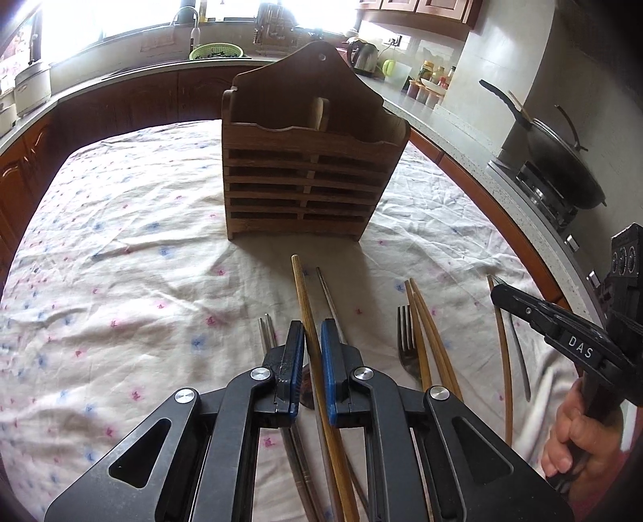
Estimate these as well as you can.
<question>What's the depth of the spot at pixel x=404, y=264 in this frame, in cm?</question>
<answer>~26.0cm.</answer>
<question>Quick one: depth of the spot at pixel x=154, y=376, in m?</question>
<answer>~0.139m.</answer>
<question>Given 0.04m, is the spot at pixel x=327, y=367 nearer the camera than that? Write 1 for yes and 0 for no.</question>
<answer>0</answer>
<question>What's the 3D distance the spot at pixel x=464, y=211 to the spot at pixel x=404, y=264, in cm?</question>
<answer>~23.0cm.</answer>
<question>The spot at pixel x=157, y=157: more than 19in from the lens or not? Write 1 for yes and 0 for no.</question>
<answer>0</answer>
